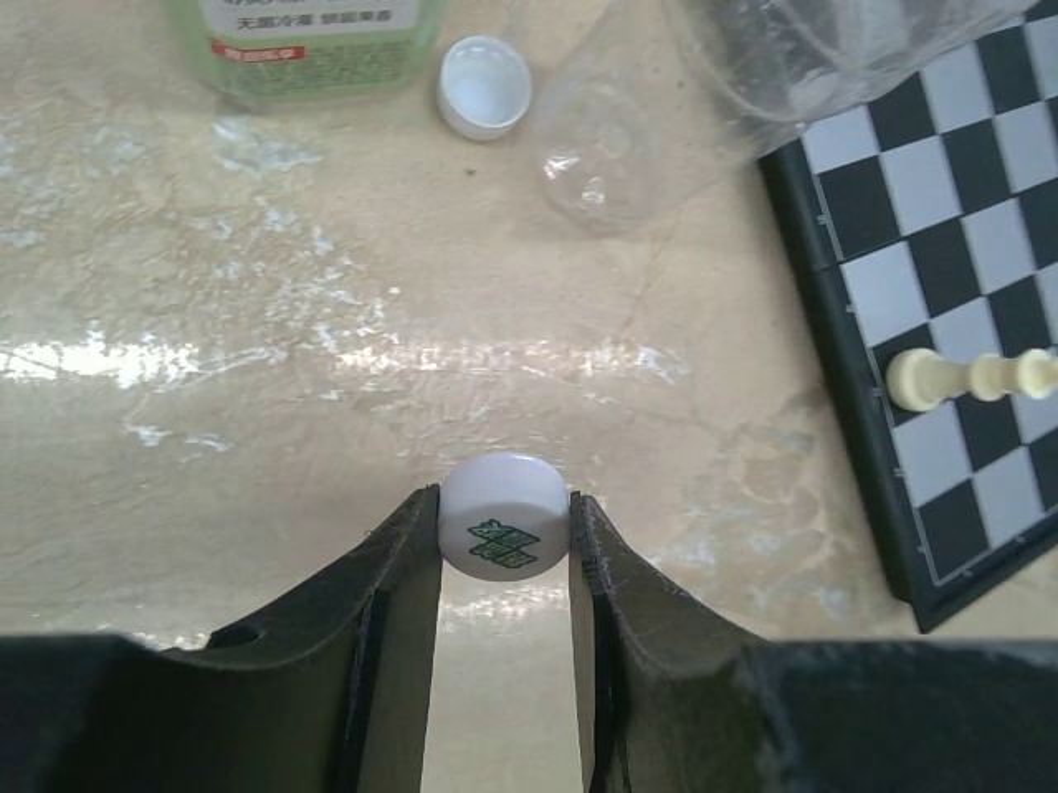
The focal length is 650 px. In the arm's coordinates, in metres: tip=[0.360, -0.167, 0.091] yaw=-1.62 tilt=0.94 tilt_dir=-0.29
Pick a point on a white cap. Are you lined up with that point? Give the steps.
White cap: at (508, 526)
Where the gripper would land if lowered straight down: (504, 507)
Error right in the image ~ -0.004 m
Error up in the image ~ -0.002 m
Image right, in the arm's axes = (cos(yaw), sin(yaw)) = (cos(-1.62), sin(-1.62)) = (-0.049, -0.999)
Image up, in the arm's axes = (-sin(yaw), cos(yaw)) = (0.999, -0.049)
Move = error right * image right + error up * image up = -0.004 * (-0.049, -0.999) + (-0.002) * (0.999, -0.049) = (-0.002, 0.004) m
New position = tip + move = (0.360, -0.167) + (-0.002, 0.004) = (0.358, -0.163) m
Distance to move = sqrt((-0.002)**2 + 0.004**2) = 0.004 m
Lined up (within 0.02 m)? 0.004 < 0.02, so yes
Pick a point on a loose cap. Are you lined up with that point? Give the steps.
Loose cap: at (483, 86)
Where the gripper would land if lowered straight down: (504, 507)
Error right in the image ~ 0.009 m, after correcting for the viewing angle (in raw pixels, the point is left of the landing spot)
Error up in the image ~ 0.138 m
Image right, in the arm's axes = (cos(yaw), sin(yaw)) = (cos(-1.62), sin(-1.62)) = (-0.049, -0.999)
Image up, in the arm's axes = (-sin(yaw), cos(yaw)) = (0.999, -0.049)
Move = error right * image right + error up * image up = 0.009 * (-0.049, -0.999) + 0.138 * (0.999, -0.049) = (0.137, -0.016) m
New position = tip + move = (0.360, -0.167) + (0.137, -0.016) = (0.497, -0.183) m
Distance to move = sqrt(0.137**2 + (-0.016)**2) = 0.138 m
Lined up (within 0.02 m)? 0.138 >= 0.02, so no
